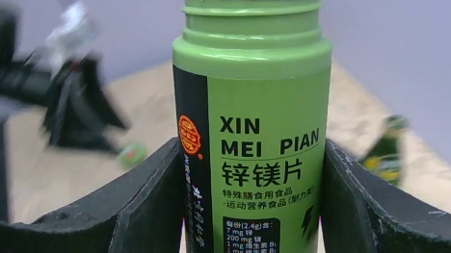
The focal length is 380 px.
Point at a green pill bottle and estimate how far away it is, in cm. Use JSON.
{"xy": [252, 52], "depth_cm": 9.7}
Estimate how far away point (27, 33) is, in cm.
75.0
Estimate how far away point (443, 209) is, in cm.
60.7
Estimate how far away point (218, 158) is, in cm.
10.7
